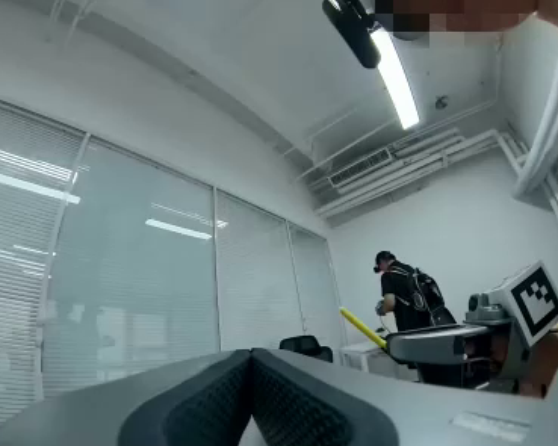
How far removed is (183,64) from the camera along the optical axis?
198.8cm

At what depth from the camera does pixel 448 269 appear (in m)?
2.568

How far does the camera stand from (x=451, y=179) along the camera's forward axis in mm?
2867

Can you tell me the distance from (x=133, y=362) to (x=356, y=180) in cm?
310.4

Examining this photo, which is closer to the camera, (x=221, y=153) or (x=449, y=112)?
(x=221, y=153)

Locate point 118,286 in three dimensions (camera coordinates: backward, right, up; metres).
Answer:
(-1.055, -0.886, -0.348)

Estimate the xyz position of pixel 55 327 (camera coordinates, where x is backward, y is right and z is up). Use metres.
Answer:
(-0.717, -1.049, -0.484)

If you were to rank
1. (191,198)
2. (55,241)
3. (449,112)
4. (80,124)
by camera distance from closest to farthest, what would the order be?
(55,241) → (80,124) → (191,198) → (449,112)

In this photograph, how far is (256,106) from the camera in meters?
2.439

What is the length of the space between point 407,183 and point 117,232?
3.620 m

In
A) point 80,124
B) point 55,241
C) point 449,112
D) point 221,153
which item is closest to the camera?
point 55,241

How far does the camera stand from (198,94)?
2342 mm

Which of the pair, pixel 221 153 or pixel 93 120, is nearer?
pixel 93 120

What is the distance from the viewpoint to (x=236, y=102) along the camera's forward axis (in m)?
2.536

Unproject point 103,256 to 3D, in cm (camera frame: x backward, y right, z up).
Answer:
(-104.9, -97.5, -17.6)

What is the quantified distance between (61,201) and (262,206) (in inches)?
71.43

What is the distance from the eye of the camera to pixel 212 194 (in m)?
1.939

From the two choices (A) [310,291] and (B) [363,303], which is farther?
(B) [363,303]

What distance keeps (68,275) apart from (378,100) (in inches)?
133.73

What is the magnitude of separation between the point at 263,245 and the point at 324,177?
5.980ft

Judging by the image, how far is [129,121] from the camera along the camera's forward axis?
4.877ft

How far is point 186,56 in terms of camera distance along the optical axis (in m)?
1.781

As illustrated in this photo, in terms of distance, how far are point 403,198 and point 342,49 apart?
217.2 cm
